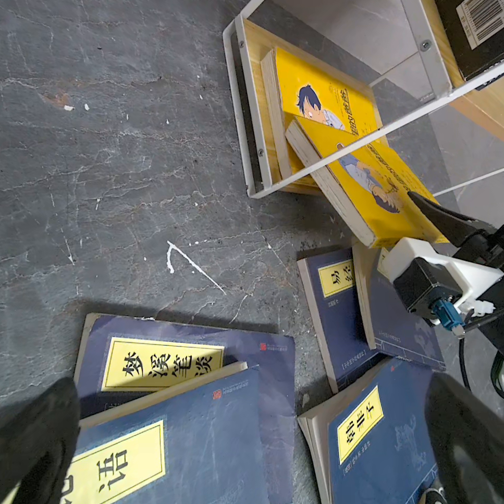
left or right to line up w/ the yellow book at (355, 190)? Not visible? Then just say 'None'.
Answer: right
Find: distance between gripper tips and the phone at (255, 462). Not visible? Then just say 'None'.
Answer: None
